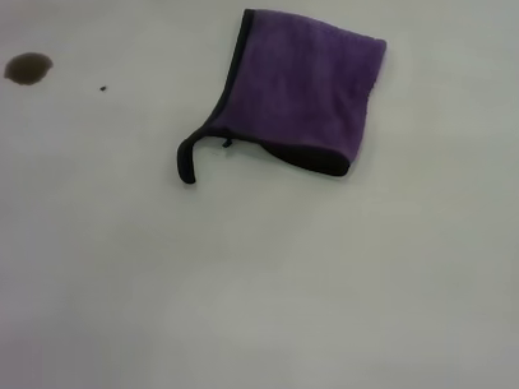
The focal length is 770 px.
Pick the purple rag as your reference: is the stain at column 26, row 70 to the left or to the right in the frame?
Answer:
Left.
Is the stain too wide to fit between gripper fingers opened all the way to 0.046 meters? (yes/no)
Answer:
No.
